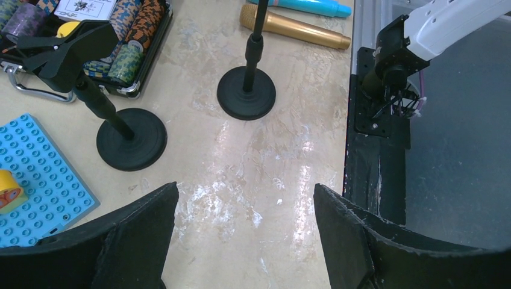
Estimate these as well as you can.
Operator: Take the stand at pixel (132, 133) as the reference point: in the frame, is the blue baseplate up or down from it?
Robot: down
Operator: From the wrist camera's view, toward which side should the blue baseplate be moved to get in line with the gripper?
Robot: right
Operator: From the camera's view, does the stand at pixel (132, 133) sit left or right of the gripper?
Robot: left
Operator: would the gripper's fingertips end up beyond the blue baseplate after going 6 in forward?
Robot: Yes.
